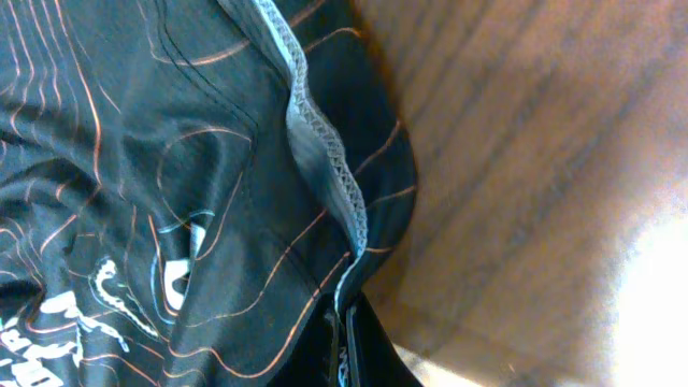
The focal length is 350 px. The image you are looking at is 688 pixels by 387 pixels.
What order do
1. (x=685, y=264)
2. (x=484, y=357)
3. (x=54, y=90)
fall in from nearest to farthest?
(x=685, y=264) < (x=484, y=357) < (x=54, y=90)

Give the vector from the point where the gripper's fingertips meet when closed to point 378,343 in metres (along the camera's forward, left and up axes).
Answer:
(-0.029, -0.007, 0.006)

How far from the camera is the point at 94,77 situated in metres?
0.132

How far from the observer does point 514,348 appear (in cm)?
7.9

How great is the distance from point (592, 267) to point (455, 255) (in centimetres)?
2.7

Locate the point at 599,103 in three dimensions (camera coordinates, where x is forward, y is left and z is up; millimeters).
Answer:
(62, -46, 16)

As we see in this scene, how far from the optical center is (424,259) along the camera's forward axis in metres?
0.085

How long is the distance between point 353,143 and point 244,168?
3.6 centimetres

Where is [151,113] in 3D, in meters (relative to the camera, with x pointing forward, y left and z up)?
(0.119, 0.065, 0.027)

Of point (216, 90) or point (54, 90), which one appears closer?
point (216, 90)

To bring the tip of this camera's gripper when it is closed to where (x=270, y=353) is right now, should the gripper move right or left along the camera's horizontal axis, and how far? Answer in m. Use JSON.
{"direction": "left", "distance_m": 0.022}

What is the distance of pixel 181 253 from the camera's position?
12.2cm

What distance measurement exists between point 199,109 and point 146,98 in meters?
0.024

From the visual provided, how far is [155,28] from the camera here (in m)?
0.110

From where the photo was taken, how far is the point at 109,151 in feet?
0.440

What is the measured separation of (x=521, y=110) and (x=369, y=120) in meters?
0.033

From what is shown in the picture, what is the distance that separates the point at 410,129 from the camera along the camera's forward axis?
0.260 feet

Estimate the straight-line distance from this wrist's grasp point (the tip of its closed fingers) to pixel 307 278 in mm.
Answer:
14

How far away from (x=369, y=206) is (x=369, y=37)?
40 mm

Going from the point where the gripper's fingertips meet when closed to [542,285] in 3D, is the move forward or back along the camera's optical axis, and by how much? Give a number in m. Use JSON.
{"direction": "back", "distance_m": 0.021}

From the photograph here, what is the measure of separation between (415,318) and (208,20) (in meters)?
0.101

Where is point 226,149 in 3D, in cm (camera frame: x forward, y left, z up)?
(10.6, 3.5, 1.3)

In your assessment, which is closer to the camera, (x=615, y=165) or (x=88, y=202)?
(x=615, y=165)

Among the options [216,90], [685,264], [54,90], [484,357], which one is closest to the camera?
[685,264]

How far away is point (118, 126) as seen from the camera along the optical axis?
128 mm

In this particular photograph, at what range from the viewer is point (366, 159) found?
0.085 m

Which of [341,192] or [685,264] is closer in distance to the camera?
[685,264]
